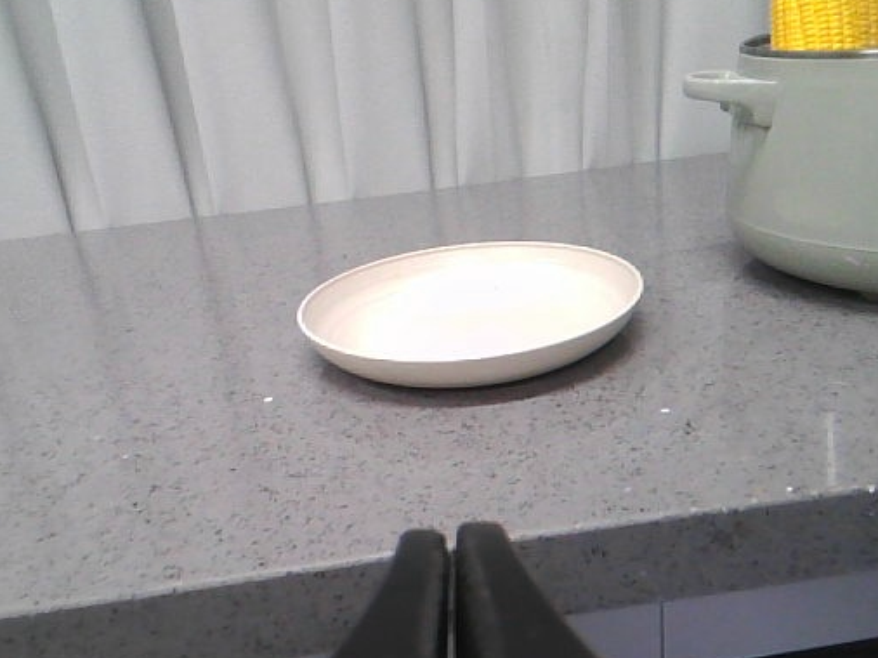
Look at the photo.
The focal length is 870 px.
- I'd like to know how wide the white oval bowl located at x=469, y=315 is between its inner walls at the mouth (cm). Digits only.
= 18.7
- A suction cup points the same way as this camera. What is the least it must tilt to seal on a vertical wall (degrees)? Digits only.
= 21
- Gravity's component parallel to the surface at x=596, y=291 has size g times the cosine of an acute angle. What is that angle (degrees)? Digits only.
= 65
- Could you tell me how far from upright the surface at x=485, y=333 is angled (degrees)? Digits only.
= 88
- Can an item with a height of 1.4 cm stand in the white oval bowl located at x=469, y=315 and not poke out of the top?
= Yes
